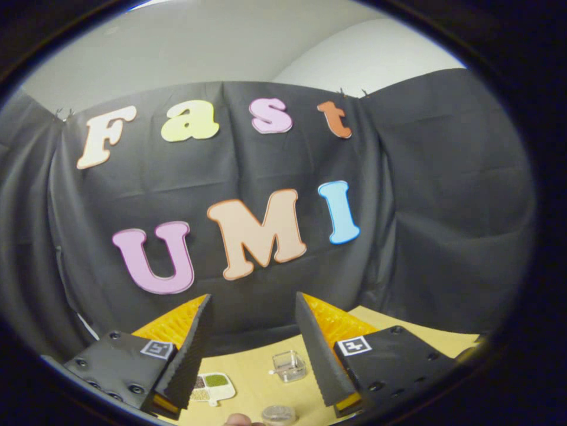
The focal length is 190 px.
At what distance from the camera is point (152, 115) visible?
1.823ft

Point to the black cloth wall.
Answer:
(436, 207)

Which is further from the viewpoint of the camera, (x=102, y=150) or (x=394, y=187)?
(x=394, y=187)

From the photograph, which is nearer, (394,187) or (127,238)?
(127,238)

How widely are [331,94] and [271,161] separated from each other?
31.98 inches

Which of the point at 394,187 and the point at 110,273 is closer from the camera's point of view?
the point at 110,273

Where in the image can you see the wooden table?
(253,378)

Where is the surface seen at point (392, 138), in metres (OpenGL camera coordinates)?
(0.701, 0.535, -0.998)

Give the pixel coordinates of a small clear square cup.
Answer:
(289, 366)

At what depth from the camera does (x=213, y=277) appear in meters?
0.580

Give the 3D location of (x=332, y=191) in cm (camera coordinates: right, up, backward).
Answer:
(21.4, 10.5, -82.4)

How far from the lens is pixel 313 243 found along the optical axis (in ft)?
2.448

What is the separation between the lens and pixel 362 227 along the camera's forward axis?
873 mm

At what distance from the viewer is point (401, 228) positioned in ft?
3.226

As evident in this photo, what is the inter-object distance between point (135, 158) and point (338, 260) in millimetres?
931

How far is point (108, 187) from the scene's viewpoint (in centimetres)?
46.6

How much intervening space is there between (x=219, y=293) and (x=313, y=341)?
0.591 metres

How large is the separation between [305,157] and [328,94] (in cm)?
65.9

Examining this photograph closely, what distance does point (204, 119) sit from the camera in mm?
642

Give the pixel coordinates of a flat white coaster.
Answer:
(213, 387)

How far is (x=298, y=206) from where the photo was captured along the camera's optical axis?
0.745m
